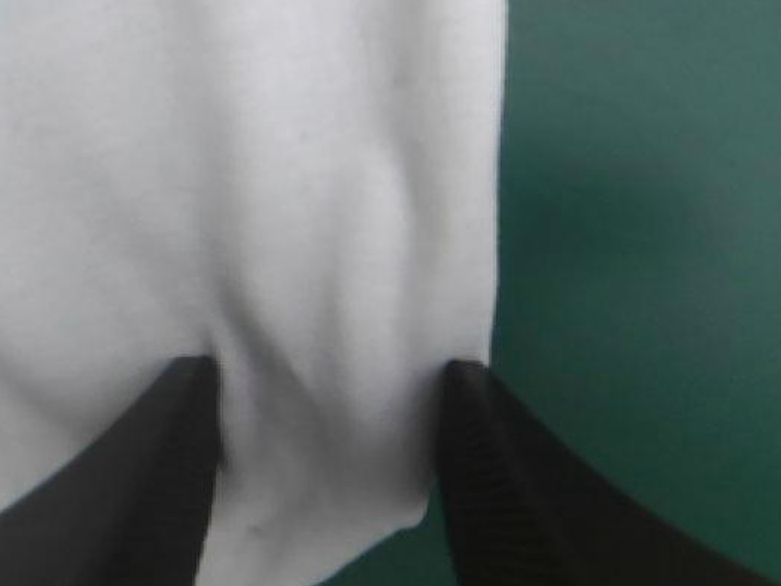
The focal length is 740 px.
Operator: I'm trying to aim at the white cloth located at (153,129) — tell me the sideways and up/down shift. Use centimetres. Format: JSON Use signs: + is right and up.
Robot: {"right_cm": -3, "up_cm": 5}
